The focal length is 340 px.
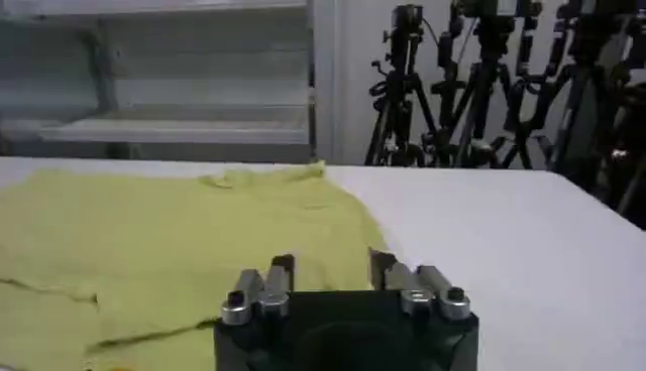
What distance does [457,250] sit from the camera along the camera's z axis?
32.0 cm

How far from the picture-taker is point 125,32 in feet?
4.176

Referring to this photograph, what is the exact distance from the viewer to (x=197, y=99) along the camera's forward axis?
1.341m

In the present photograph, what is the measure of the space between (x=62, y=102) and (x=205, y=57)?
0.607 metres

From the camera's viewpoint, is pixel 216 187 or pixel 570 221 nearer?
pixel 570 221

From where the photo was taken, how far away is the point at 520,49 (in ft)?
3.512

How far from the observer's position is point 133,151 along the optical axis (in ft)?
4.696

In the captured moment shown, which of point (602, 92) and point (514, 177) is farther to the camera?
point (602, 92)

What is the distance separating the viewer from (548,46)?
1.306 meters

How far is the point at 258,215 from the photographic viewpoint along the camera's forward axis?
1.275 ft

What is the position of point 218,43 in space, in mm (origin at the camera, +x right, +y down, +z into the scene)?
(-406, -555, 1245)

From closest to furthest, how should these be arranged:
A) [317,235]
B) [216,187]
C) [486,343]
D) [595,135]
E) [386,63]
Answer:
1. [486,343]
2. [317,235]
3. [216,187]
4. [595,135]
5. [386,63]

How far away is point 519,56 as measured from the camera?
3.532 feet

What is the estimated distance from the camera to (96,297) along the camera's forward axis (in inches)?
10.33

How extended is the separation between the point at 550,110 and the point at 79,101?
1.825 meters

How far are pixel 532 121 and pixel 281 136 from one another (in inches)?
34.79

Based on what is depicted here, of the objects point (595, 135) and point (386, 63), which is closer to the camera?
point (595, 135)

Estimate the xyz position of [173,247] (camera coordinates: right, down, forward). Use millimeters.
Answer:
(-152, 55, 329)

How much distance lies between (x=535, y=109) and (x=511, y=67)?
17.8 cm

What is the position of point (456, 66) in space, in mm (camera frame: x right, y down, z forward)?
(377, -366, 967)

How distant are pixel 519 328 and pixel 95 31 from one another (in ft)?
5.312

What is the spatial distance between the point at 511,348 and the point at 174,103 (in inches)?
56.81

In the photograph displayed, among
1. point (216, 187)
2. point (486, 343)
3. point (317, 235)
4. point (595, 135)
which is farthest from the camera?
point (595, 135)
